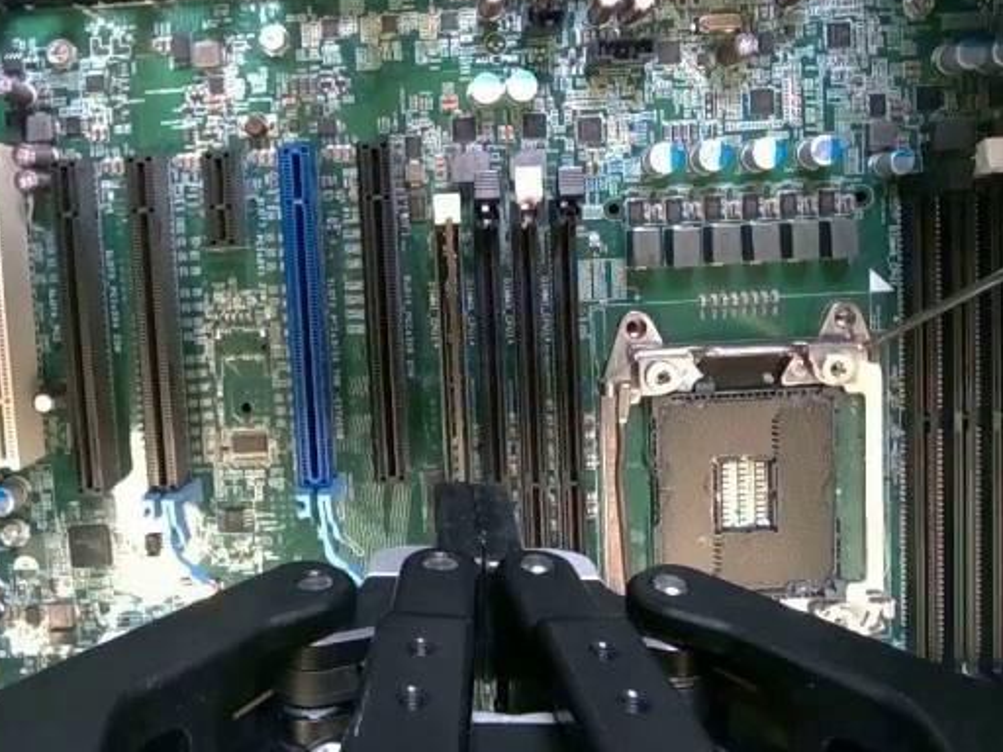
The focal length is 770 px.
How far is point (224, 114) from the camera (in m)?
0.211
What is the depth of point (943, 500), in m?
0.211
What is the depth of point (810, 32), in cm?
20.5
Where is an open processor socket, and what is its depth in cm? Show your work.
Pixel: (747, 480)
Opposite edges: (620, 478), (884, 466)
Size in pixels = √((884 - 620)² + (478 - 466)²) = 264 px
Physical size ≈ 7.3 cm
Distance from the camera = focal length × physical size / size in pixels = 770 × 7.3 / 264 = 21.3 cm
